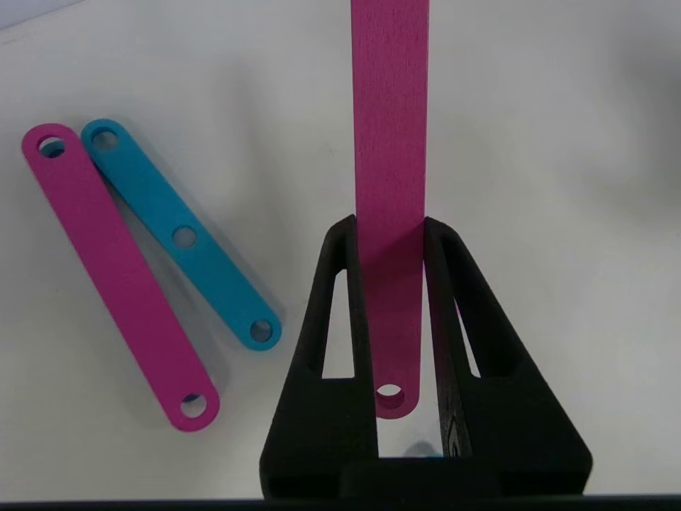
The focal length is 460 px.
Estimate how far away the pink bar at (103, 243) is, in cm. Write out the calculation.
Physical size: about 13.2 cm
Opposite edges: (39, 125), (204, 427)
Size in pixels = sqrt((204 - 39)^2 + (427 - 125)^2) = 344 px
Distance from the camera = focal length * physical size / size in pixels = 460 * 13.2 / 344 = 17.7 cm
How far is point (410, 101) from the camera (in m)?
0.110
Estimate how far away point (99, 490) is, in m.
0.171
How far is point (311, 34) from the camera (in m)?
0.238
